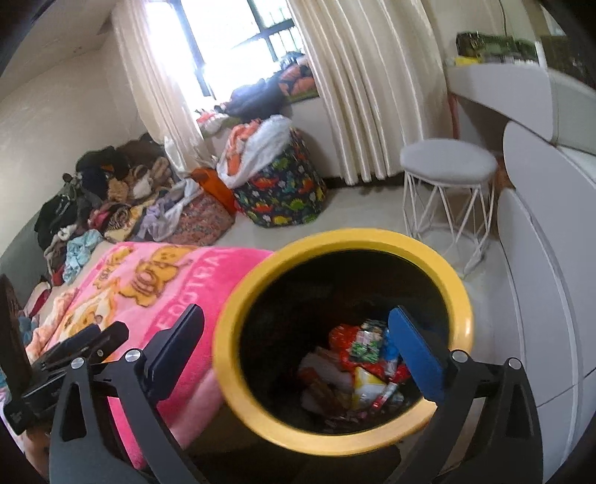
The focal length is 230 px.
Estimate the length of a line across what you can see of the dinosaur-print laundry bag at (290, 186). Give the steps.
Actual size ~ 48.9 cm
Edges: (255, 223), (312, 165)
Apparent size = sqrt((312 - 255)**2 + (223 - 165)**2) = 81 px
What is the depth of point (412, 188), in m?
0.654
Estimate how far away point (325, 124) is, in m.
1.233
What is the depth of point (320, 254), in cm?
31.4
